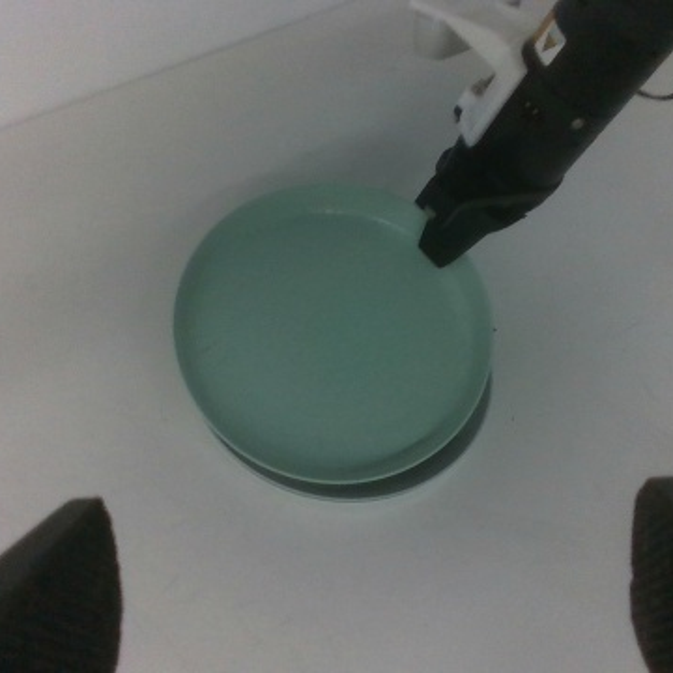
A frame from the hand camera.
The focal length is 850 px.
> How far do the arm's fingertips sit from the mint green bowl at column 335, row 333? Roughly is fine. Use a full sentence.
The mint green bowl at column 335, row 333 is located 44 centimeters from the end effector's fingertips.
